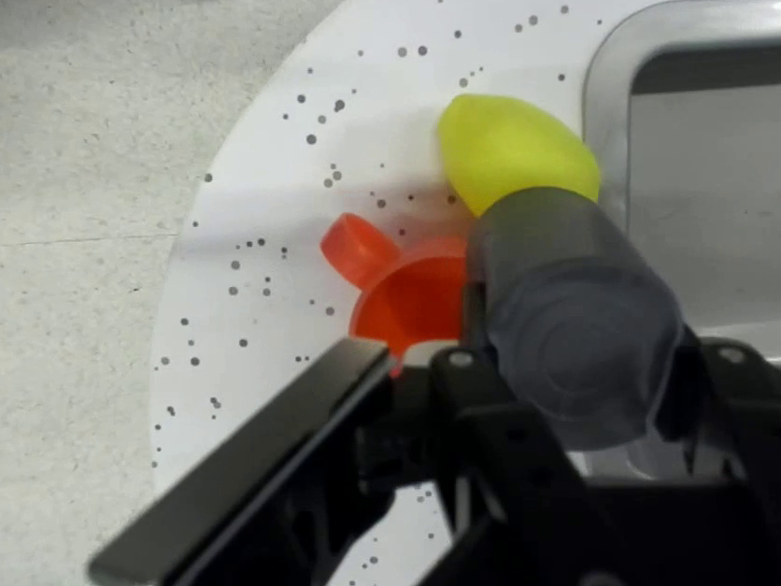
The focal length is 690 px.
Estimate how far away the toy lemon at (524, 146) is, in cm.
20.6
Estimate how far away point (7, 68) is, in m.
0.74
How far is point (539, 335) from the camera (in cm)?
14.0
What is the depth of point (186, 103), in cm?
75.6
